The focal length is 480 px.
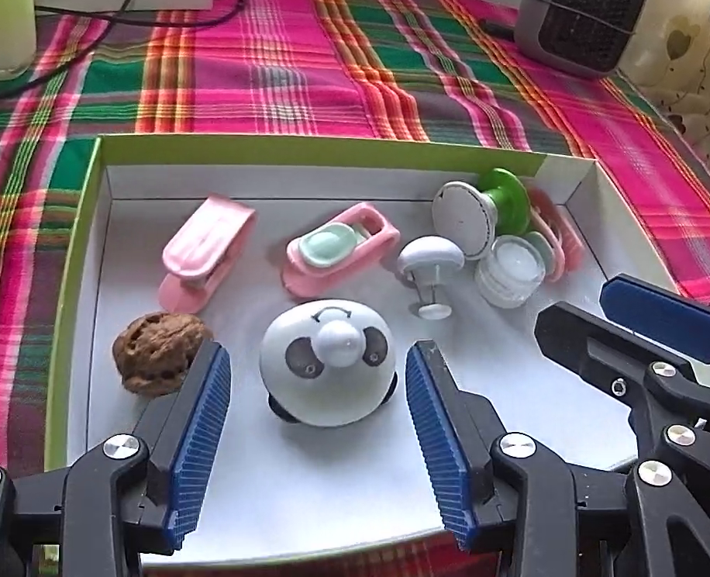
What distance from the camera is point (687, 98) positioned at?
23.14 inches

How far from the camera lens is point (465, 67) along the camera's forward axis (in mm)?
330

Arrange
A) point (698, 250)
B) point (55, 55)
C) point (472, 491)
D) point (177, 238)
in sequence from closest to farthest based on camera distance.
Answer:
point (472, 491), point (177, 238), point (55, 55), point (698, 250)

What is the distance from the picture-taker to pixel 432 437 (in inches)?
3.84

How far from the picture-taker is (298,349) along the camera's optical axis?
14.5cm

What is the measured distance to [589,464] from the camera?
166 millimetres

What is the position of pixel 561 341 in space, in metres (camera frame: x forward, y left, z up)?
(0.141, -0.065, -0.018)

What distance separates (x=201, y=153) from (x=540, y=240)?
6.03 inches

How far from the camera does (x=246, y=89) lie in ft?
0.811

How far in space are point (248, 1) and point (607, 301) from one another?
33.3cm

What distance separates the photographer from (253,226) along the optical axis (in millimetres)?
192

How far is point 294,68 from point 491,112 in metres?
0.132

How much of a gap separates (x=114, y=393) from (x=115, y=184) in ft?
0.286

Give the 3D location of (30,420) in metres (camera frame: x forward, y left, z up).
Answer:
(0.125, 0.103, -0.047)

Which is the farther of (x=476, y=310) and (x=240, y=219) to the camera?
(x=476, y=310)

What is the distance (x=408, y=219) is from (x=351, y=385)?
95mm

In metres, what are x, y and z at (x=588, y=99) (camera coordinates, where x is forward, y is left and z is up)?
(0.368, -0.214, 0.162)

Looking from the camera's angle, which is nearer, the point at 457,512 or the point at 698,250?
the point at 457,512

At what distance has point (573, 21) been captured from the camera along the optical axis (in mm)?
340

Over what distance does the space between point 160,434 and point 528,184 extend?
0.210 metres

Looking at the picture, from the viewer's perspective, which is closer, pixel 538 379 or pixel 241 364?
pixel 241 364

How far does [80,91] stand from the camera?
21.8cm

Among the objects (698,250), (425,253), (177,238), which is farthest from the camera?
(698,250)
